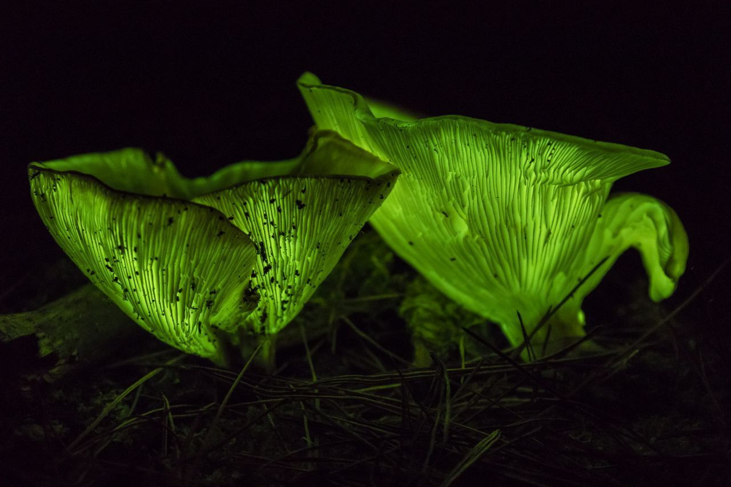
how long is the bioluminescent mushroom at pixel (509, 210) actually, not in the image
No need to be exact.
17 centimetres.

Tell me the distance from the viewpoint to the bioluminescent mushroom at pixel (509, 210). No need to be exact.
28 centimetres.

